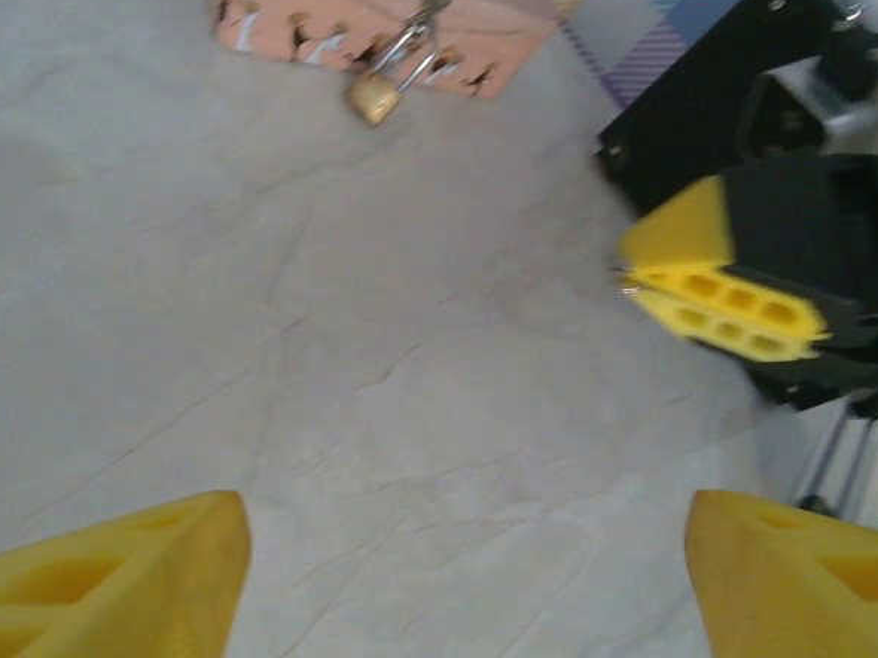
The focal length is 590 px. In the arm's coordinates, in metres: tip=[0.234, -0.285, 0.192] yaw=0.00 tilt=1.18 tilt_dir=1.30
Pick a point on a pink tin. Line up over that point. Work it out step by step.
Pink tin: at (366, 3)
Where the gripper would land: (204, 647)
Offset right in the picture: about -0.005 m, after correcting for the viewing angle (in raw pixels, the point is right of the landing spot)
Offset up in the picture: about 0.341 m
Picture right, in the arm's axes = (cos(yaw), sin(yaw)) = (cos(0.00), sin(0.00)) = (1.000, 0.000)
Picture up, in the arm's axes = (-sin(yaw), cos(yaw)) = (0.000, 1.000)
Move = offset right * picture right + offset up * picture up = -0.005 * (1.000, 0.000) + 0.341 * (0.000, 1.000) = (-0.005, 0.341) m
New position = tip + move = (0.234, -0.285) + (-0.005, 0.341) = (0.229, 0.056) m
Length of the move = sqrt((-0.005)^2 + 0.341^2) = 0.341 m
Lined up before the move (within 0.02 m)? 0.341 >= 0.02, so no
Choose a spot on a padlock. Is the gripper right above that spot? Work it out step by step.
Padlock: at (375, 98)
Where the gripper would land: (204, 647)
Offset right in the picture: about 0.024 m
Offset up in the picture: about 0.314 m
Picture right, in the arm's axes = (cos(yaw), sin(yaw)) = (cos(0.00), sin(0.00)) = (1.000, 0.000)
Picture up, in the arm's axes = (-sin(yaw), cos(yaw)) = (0.000, 1.000)
Move = offset right * picture right + offset up * picture up = 0.024 * (1.000, 0.000) + 0.314 * (0.000, 1.000) = (0.024, 0.314) m
New position = tip + move = (0.234, -0.285) + (0.024, 0.314) = (0.258, 0.029) m
Length of the move = sqrt(0.024^2 + 0.314^2) = 0.315 m
Lined up (within 0.02 m)? 0.315 >= 0.02, so no
